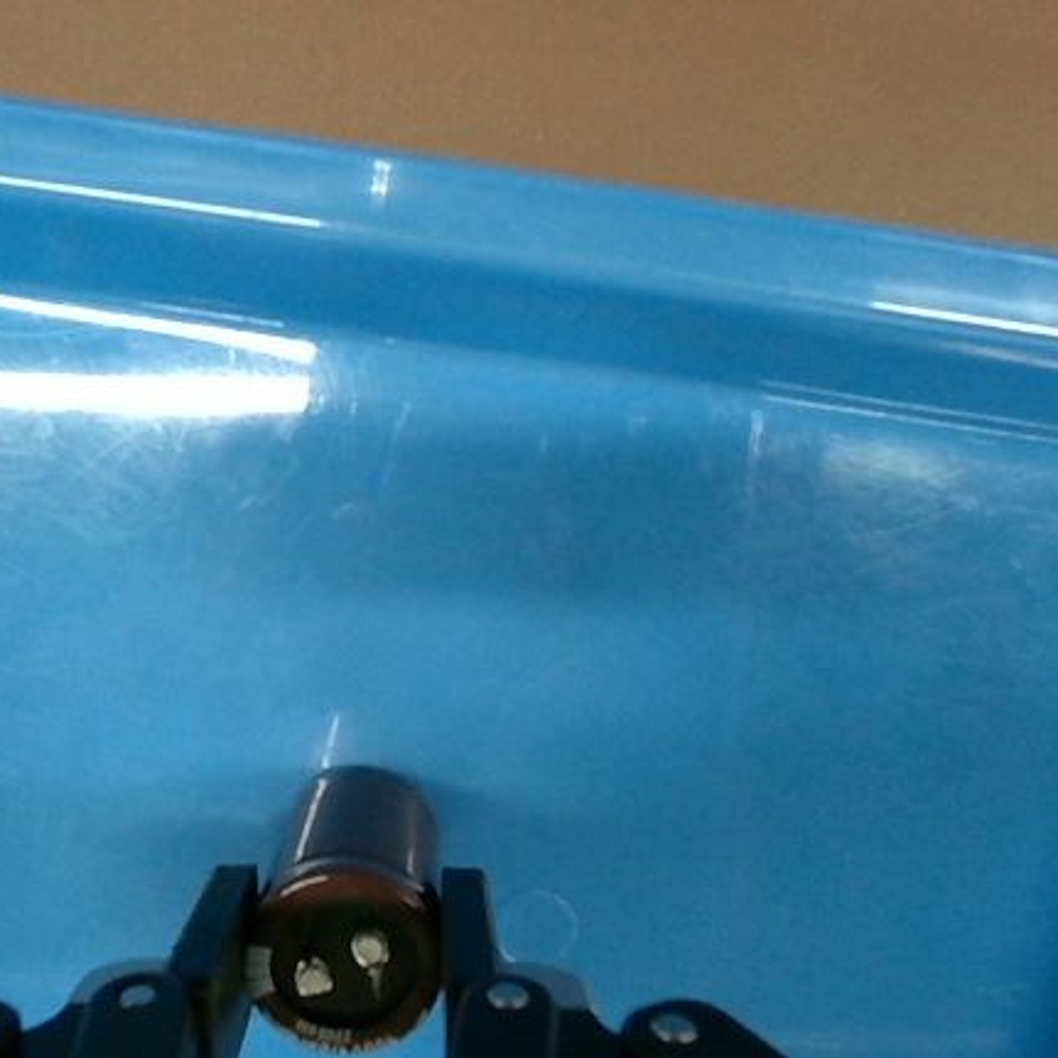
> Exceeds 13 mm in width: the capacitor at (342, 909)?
yes
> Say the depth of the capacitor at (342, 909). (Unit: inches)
roughly 5.5 in
